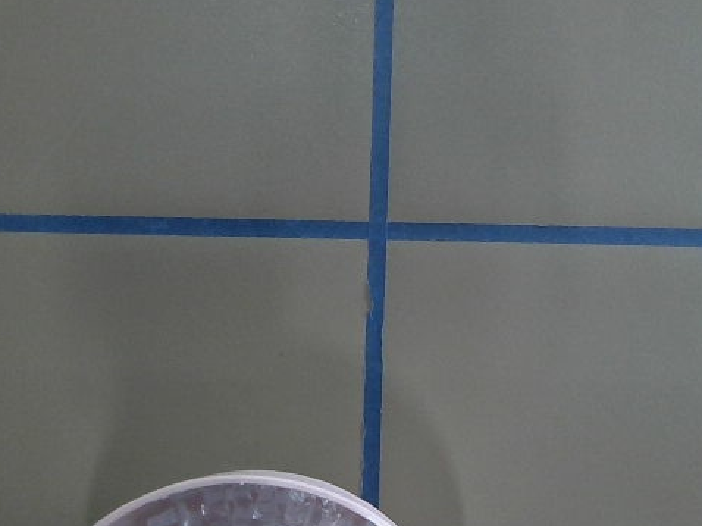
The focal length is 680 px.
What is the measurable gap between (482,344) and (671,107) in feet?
0.55

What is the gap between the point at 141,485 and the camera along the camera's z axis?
0.38 m

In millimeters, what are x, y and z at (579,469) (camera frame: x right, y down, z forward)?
(126, 114, 369)

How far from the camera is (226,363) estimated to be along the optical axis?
0.38 m

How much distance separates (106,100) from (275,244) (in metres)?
0.12

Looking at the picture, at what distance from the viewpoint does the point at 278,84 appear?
38.0 centimetres

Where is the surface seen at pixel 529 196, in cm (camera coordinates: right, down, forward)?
(9.9, -3.7, 37.4)

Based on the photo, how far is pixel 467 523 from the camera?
36.9 centimetres

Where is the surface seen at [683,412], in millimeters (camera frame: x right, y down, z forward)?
(184, 82, 368)

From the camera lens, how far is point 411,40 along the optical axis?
378 millimetres

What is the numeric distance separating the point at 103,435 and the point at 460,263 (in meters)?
0.22

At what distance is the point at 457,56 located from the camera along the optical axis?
377mm

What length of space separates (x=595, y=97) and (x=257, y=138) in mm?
188

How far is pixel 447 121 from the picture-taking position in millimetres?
376

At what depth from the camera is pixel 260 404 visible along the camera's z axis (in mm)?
375

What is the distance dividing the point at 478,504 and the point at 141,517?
6.95 inches

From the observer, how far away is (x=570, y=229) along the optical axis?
37.3 cm

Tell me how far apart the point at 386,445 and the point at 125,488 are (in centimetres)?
14.6
